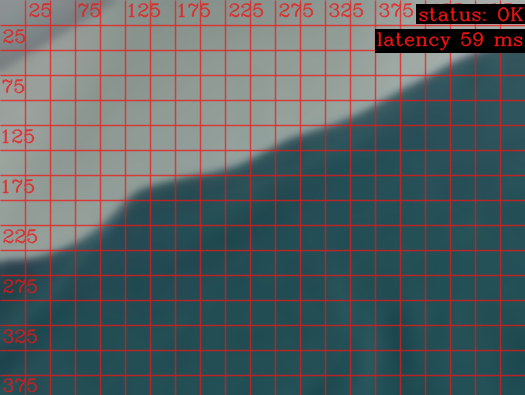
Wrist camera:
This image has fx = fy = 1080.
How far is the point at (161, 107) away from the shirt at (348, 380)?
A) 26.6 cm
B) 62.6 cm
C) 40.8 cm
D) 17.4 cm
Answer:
C)
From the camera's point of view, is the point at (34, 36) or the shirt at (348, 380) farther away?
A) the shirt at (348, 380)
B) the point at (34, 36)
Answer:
B)
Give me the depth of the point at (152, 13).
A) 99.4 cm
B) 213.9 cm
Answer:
A)
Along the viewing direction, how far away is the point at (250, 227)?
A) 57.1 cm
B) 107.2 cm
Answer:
A)
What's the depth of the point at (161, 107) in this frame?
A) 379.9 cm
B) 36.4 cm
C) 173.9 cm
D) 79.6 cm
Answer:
D)
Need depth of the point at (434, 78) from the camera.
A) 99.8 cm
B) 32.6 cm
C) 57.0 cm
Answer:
C)
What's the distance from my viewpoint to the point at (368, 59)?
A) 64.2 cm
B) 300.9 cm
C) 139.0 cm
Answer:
A)
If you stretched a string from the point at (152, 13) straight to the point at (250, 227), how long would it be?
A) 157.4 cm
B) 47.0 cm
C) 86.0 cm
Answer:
B)
